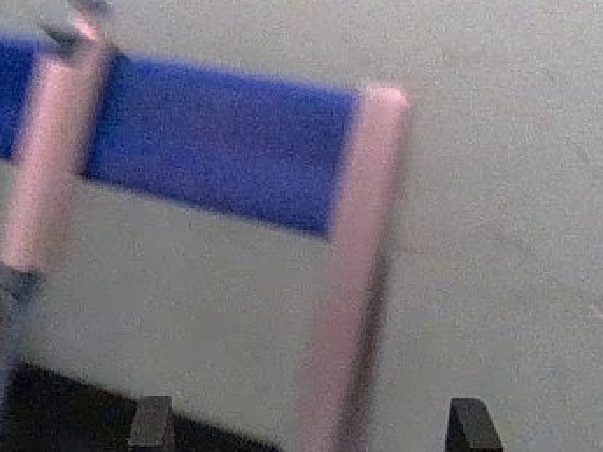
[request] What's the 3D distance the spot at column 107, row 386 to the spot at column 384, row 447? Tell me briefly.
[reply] It's about 21.8 cm.
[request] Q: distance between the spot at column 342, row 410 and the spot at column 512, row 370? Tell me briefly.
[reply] About 17.1 cm, straight-line.
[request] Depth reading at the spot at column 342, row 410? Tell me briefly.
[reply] Around 31.4 cm.
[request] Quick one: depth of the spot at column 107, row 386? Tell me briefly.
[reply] Around 53.9 cm.
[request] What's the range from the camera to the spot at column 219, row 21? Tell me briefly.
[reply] Roughly 43.8 cm from the viewpoint.
